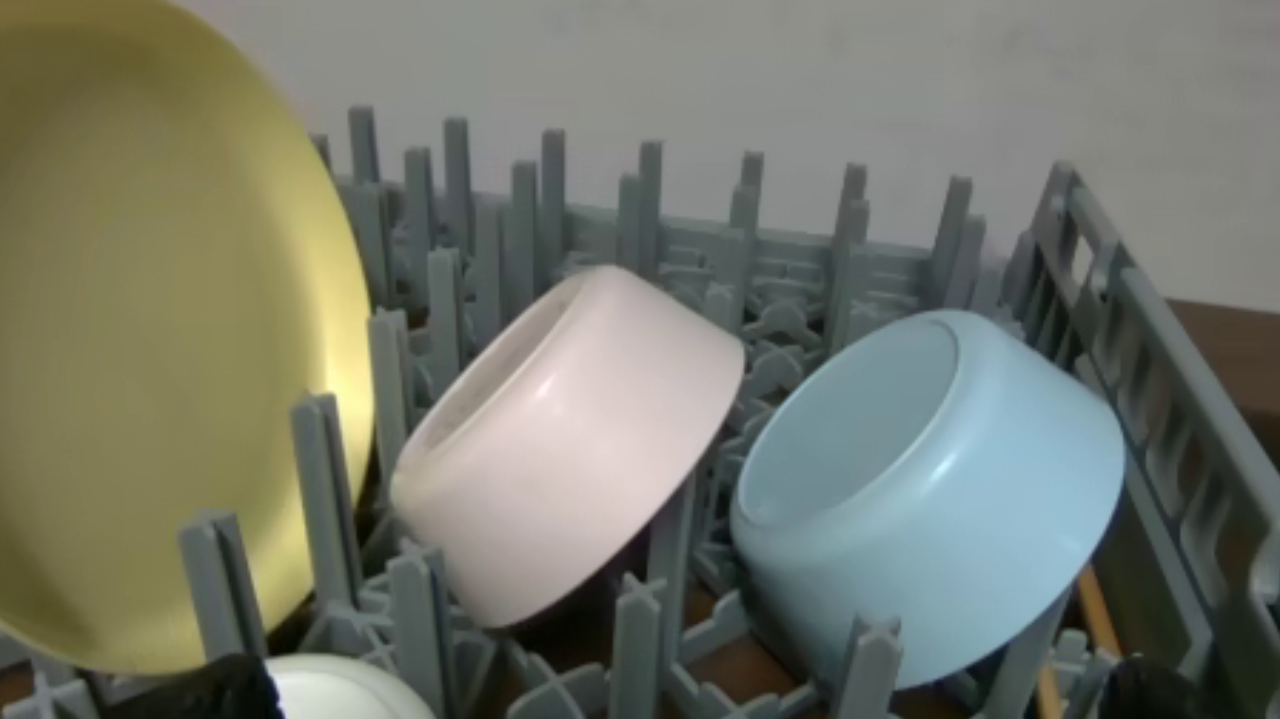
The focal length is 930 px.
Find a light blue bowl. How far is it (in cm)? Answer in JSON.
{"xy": [927, 495], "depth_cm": 22.6}
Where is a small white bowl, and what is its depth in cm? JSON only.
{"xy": [551, 452], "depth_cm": 23.7}
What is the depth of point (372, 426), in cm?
32.9
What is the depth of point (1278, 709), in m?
0.222
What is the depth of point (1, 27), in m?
0.214
